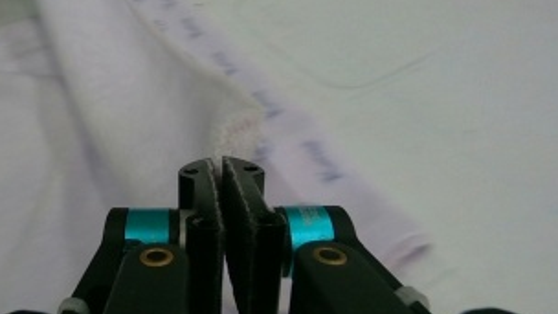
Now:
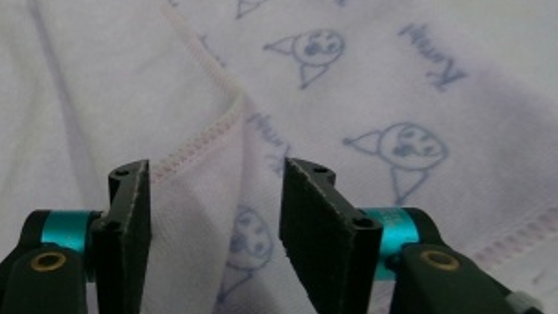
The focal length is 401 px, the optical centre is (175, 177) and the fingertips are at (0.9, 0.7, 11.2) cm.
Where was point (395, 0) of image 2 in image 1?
[303, 121]
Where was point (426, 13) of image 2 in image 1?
[321, 134]
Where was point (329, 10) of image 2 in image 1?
[262, 122]
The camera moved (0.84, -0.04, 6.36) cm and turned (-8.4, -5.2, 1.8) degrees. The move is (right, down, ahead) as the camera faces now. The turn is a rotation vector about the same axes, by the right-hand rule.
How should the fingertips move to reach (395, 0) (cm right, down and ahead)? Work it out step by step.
Same point in image 1: (303, 121)
Lens distortion: small
Without the rotation = (303, 121) rotated by (8.4, 5.2, -1.8) degrees = (347, 51)
Shift in y = 51 - 0 = 51 px
Pixels from centre = 51 - 177 = -126 px
Depth = (focal length * move down - pixels from centre * move ahead) / shift = (401 * (-0.04) - (-126) * 6.36) / 51 = (-16.04 - (-801.36)) / 51 = 785.32 / 51 = 15.4 cm
Right of the camera ~ 8.6 cm
Down from the camera ~ -6.9 cm
From the fingertips = (right, down, depth) - fingertips = (8.6, -6.9, 15.4) - (0.9, 0.7, 11.2) = (7.7, -7.6, 4.2) cm
Would the fingertips close on that exact spot? no
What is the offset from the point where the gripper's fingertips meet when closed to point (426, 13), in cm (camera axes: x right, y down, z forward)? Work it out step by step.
Same point in image 1: (321, 134)
Lens distortion: small
Without the rotation = (321, 134) rotated by (8.4, 5.2, -1.8) degrees = (366, 65)
Shift in x = 366 - 426 = -60 px
Pixels from centre = 366 - 175 = 191 px
Depth = (focal length * move right - pixels from centre * move ahead) / shift = (401 * 0.84 - 191 * 6.36) / (-60) = (336.84 - 1214.76) / (-60) = -877.92 / (-60) = 14.6 cm
Right of the camera ~ 9.3 cm
Down from the camera ~ -6.0 cm
From the fingertips = (right, down, depth) - fingertips = (9.3, -6.0, 14.6) - (0.9, 0.7, 11.2) = (8.4, -6.7, 3.4) cm
Would the fingertips close on that exact spot? no
